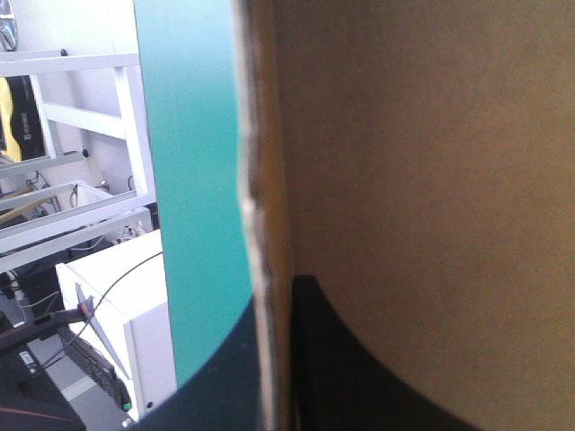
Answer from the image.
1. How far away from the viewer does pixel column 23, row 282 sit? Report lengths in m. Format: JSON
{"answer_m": 3.313}
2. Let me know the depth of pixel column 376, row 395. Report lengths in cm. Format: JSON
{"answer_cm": 6.6}
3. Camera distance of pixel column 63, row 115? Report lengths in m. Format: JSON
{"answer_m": 1.822}
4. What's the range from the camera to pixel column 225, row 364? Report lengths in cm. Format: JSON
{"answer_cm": 7.7}
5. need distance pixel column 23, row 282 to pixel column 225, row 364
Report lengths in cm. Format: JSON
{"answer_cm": 380.9}
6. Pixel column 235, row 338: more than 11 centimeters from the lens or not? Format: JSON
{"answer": false}
